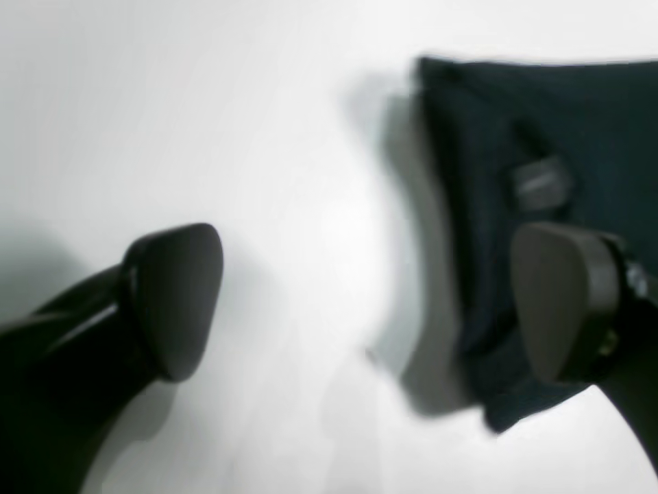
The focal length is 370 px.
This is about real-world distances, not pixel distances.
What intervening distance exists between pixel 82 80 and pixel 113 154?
47 mm

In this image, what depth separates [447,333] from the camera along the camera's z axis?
0.193m

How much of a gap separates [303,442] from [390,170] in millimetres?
150

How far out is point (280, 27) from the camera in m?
0.233

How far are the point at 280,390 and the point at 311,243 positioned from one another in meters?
0.075

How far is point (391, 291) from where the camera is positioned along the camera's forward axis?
198mm

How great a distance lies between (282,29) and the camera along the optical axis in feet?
0.765

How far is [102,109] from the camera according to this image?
0.212m

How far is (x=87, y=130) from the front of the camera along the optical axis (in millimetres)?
209

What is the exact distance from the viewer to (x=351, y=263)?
20.1cm

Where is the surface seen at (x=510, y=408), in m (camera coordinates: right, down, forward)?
(0.088, 0.079, 0.171)

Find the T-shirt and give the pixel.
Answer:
[585,151]

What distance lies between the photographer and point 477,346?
17.8 cm

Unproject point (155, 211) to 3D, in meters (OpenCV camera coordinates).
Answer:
(-0.087, -0.018, 0.201)

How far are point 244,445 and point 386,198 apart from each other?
5.66 inches
